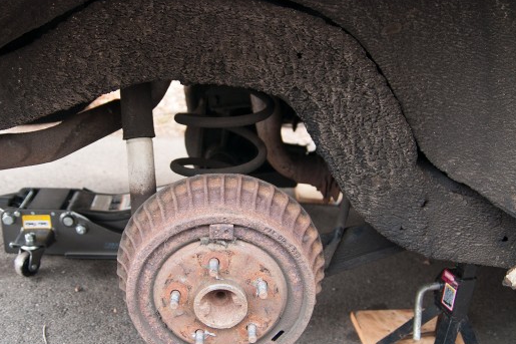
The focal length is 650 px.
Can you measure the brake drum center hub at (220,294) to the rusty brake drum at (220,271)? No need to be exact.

2 in

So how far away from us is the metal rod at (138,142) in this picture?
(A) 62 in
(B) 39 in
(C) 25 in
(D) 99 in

B

